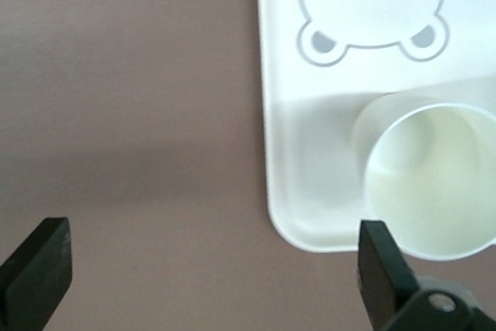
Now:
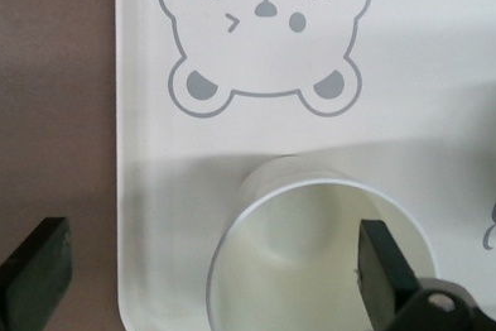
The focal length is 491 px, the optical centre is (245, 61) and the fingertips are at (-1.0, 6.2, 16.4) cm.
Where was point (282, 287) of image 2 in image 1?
[395, 191]
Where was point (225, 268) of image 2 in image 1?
[352, 177]
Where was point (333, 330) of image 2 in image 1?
[440, 215]
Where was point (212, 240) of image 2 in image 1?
[336, 160]
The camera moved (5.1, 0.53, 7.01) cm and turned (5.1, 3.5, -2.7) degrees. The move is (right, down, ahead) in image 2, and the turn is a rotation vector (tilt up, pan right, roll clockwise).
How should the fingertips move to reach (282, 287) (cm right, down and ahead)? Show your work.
Match in image 1: (395, 191)
Lens distortion: small
With the camera's turn undone = (395, 191) rotated by (-5.1, -3.5, 2.7) degrees = (359, 243)
Disparity in x = 359 − 282 = 77 px
Pixels from centre = 359 − 245 = 114 px
Depth = (focal length × move right − pixels from centre × move ahead) ÷ disparity = (491 × 5.1 − 114 × 7.01) ÷ 77 = (2504.1 − 799.14) ÷ 77 = 1704.96 ÷ 77 = 22.1 cm
Right of the camera = (x − centre x) × depth ÷ focal length = (282 − 245) × 22.1 ÷ 491 = 1.7 cm
Down from the camera = (y − centre y) × depth ÷ focal length = (287 − 61) × 22.1 ÷ 491 = 10.2 cm
From the fingertips = (right, down, depth) − fingertips = (1.7, 10.2, 22.1) − (-1.0, 6.2, 16.4) = (2.7, 4.0, 5.7) cm
Would the fingertips close on that exact spot? no
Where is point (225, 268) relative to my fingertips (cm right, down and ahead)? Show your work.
Match in image 1: (352, 177)
Lens distortion: small
With the camera's turn undone = (352, 177) rotated by (-5.1, -3.5, 2.7) degrees = (317, 227)
Disparity in x = 317 − 225 = 92 px
Pixels from centre = 317 − 245 = 72 px
Depth = (focal length × move right − pixels from centre × move ahead) ÷ disparity = (491 × 5.1 − 72 × 7.01) ÷ 92 = (2504.1 − 504.72) ÷ 92 = 1999.38 ÷ 92 = 21.7 cm
Right of the camera = (x − centre x) × depth ÷ focal length = (225 − 245) × 21.7 ÷ 491 = -0.9 cm
Down from the camera = (y − centre y) × depth ÷ focal length = (268 − 61) × 21.7 ÷ 491 = 9.1 cm
From the fingertips = (right, down, depth) − fingertips = (-0.9, 9.1, 21.7) − (-1.0, 6.2, 16.4) = (0.1, 2.9, 5.3) cm
Would the fingertips close on that exact spot? no
